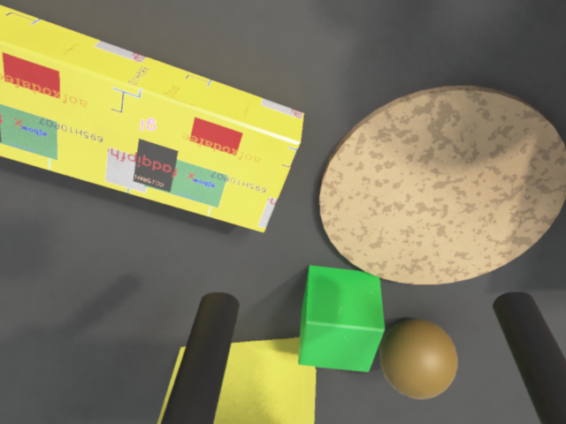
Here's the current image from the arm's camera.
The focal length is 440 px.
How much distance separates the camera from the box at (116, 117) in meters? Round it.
0.15 metres.
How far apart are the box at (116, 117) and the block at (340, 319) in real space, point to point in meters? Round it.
0.12 metres.
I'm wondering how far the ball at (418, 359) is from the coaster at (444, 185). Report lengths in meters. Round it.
0.09 metres.
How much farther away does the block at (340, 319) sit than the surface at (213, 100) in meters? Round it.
0.04 metres.
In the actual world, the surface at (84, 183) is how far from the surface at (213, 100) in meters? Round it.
0.08 metres.
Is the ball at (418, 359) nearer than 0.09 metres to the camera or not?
No.
